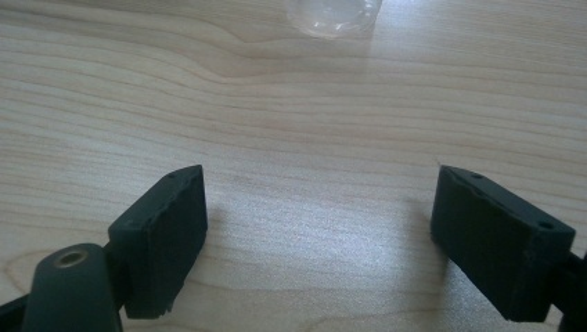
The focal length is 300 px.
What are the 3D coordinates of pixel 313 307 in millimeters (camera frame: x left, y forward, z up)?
(-6, 92, -44)

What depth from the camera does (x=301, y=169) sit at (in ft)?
0.377

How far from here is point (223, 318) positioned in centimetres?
9.0

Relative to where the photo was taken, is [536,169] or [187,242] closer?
[187,242]

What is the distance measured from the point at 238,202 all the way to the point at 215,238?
0.049 ft

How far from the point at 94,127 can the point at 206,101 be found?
0.047 metres

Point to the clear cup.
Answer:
(334, 14)

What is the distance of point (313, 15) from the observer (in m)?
0.158

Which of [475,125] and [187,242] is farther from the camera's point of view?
[475,125]

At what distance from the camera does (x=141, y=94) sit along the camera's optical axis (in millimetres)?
133

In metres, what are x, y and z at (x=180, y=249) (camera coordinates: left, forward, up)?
(0.027, 0.073, -0.021)

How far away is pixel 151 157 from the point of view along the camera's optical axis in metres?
0.118

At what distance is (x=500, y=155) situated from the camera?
0.117m

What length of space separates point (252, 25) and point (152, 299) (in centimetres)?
13.8

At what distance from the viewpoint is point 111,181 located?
113 millimetres

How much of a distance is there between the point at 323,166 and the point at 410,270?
4.6 cm

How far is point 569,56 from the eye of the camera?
0.470ft

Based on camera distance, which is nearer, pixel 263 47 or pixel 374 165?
pixel 374 165
